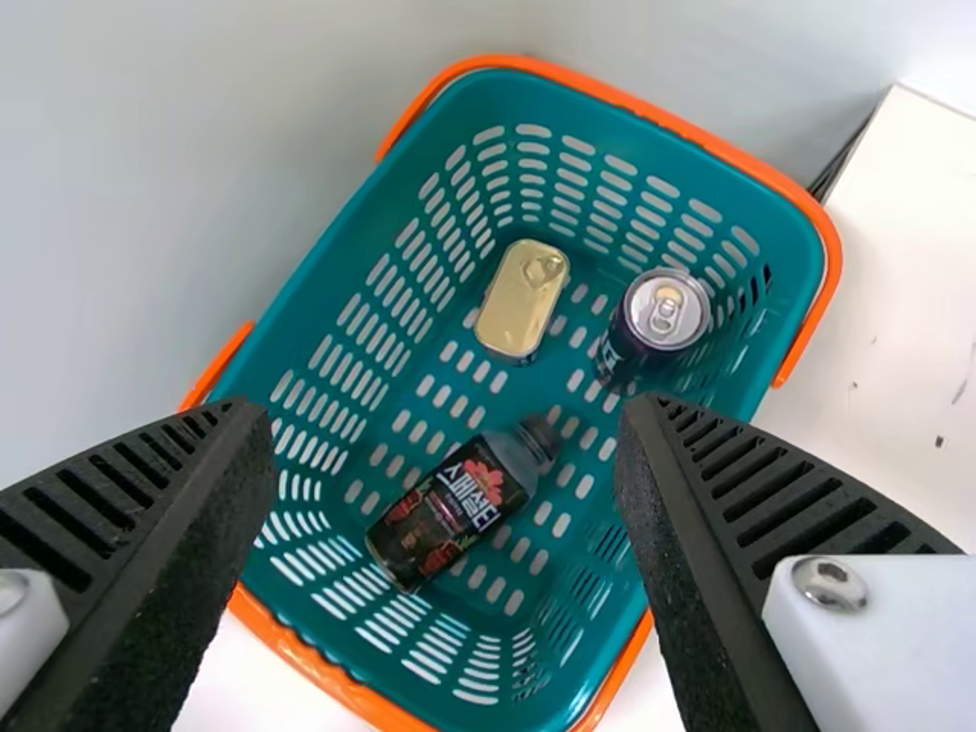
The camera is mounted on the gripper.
1. Set the gripper width for the gold tin seen at column 523, row 301: how wide is it, in inches?
Around 2.2 in
2. If I set the bottle seen at column 458, row 505 beside the gold tin seen at column 523, row 301, which one is bigger?
The bottle
3. How far away does the basket seen at column 328, row 252 sit from the point where this was shot, in inches?
Around 13.8 in
4. The gold tin seen at column 523, row 301 and the upright dark can seen at column 668, row 313: which is further from the camera?
The gold tin
5. open gripper how much for the bottle seen at column 458, row 505, in inches?
Around 2.4 in
